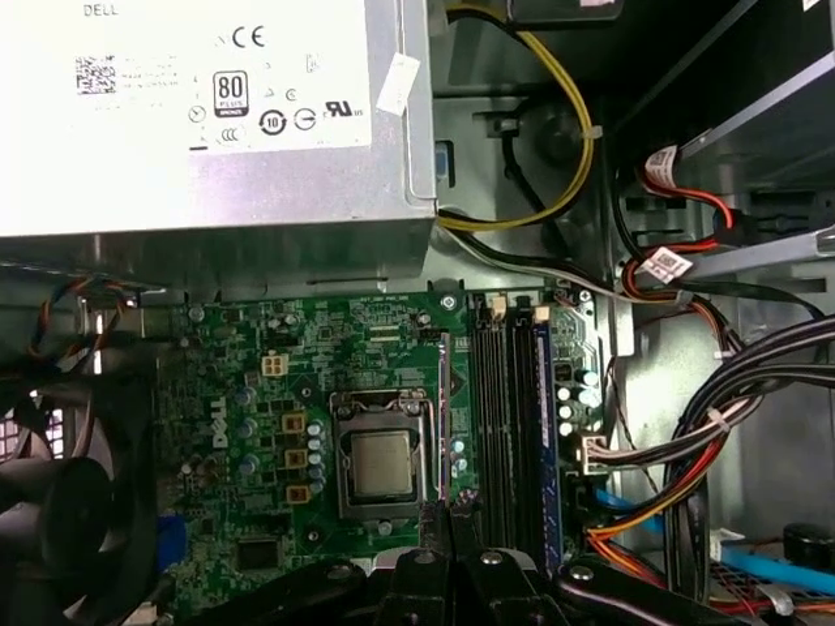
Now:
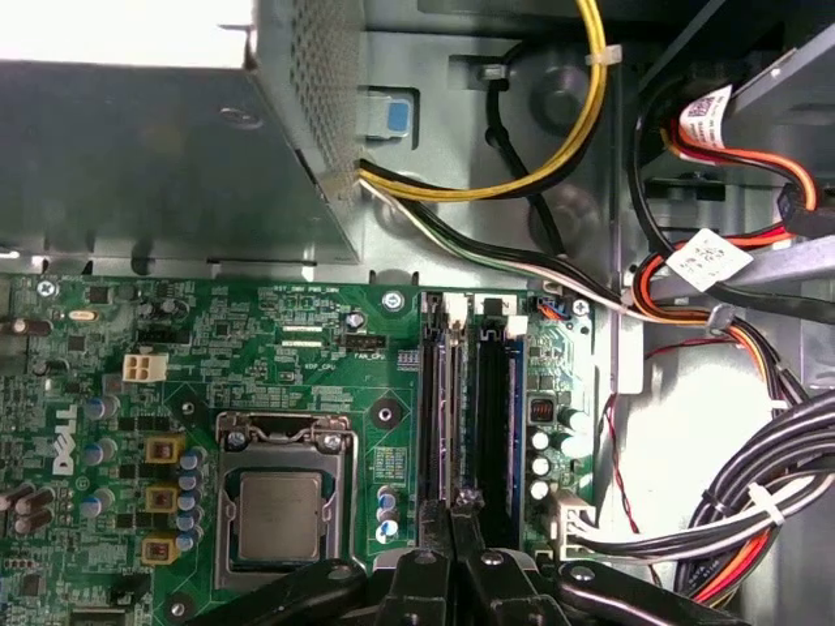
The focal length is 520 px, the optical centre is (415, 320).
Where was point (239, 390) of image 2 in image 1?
[342, 376]
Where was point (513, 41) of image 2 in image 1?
[518, 98]
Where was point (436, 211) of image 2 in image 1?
[473, 233]
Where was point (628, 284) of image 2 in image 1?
[618, 276]
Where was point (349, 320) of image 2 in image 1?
[420, 319]
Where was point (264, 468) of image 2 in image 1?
[367, 430]
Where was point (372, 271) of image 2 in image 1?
[429, 281]
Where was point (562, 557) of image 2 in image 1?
[585, 471]
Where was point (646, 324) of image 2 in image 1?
[633, 304]
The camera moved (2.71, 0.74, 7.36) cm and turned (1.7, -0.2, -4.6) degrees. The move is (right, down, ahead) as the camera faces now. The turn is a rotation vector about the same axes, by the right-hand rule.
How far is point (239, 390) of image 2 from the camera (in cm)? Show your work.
Match in image 1: (342, 376)
Lens distortion: small
Corrected for the turn = (342, 376) rotated by (-1.7, 0.2, 4.6) degrees = (339, 386)
Parallax in x = 339 - 239 = 100 px
Pixels from centre = 339 - 415 = -76 px
Depth = (focal length × move right - pixels from centre × move ahead) / parallax = (520 × 2.71 - (-76) × 7.36) / 100 = (1409.2 - (-559.36)) / 100 = 1968.56 / 100 = 19.7 cm
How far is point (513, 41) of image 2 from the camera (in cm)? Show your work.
Match in image 1: (518, 98)
Lens distortion: small
Corrected for the turn = (518, 98) rotated by (-1.7, 0.2, 4.6) degrees = (535, 125)
Parallax in y = 125 - 41 = 84 px
Pixels from centre = 125 - 320 = -195 px
Depth = (focal length × move down - pixels from centre × move ahead) / parallax = (520 × 0.74 - (-195) × 7.36) / 84 = (384.8 - (-1435.2)) / 84 = 1820 / 84 = 21.7 cm
